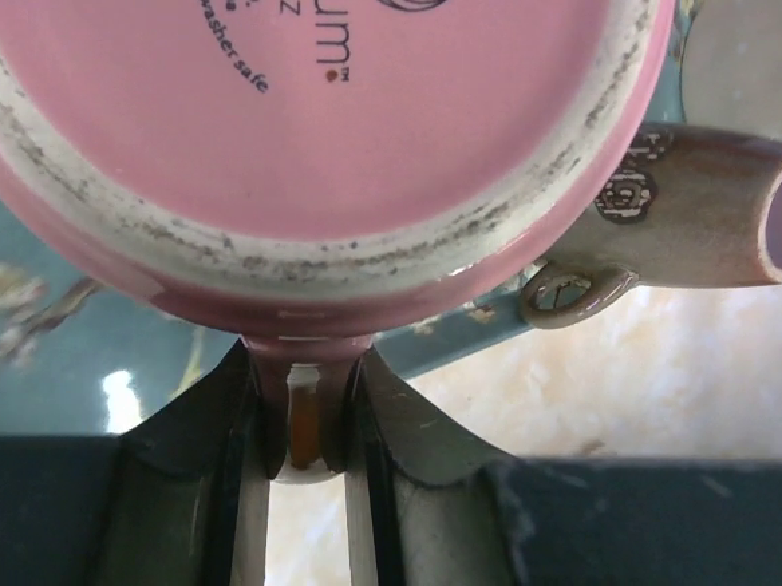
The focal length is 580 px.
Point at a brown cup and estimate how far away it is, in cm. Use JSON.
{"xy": [707, 214], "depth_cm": 18.0}
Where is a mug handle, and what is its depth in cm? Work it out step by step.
Pixel: (609, 278)
Edge pixels: (520, 293), (617, 299)
Size in the image = √((617 - 520)² + (299 - 293)²) = 97 px
Physical size ≈ 3.6 cm
Distance from the camera = focal length × physical size / size in the image = 580 × 3.6 / 97 = 21.5 cm
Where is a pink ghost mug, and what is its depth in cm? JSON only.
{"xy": [301, 130], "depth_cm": 7.4}
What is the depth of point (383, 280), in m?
0.07
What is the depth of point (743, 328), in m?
0.34
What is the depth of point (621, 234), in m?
0.20
